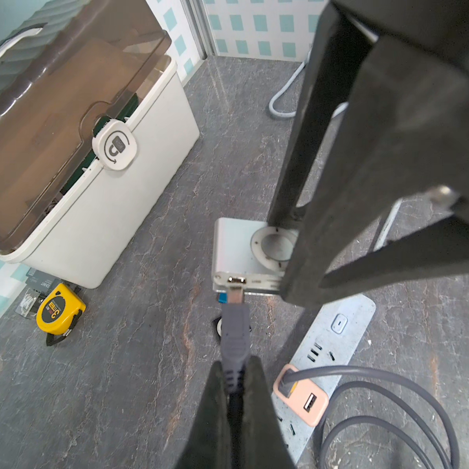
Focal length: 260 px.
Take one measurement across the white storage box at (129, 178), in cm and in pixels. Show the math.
True size ≈ 30.5 cm
Endpoints: (46, 272), (191, 109)
Size in the image = √((191 − 46)² + (272 − 109)²) = 218 px
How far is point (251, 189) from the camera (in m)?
0.407
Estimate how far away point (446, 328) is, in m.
0.265
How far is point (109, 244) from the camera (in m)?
0.376
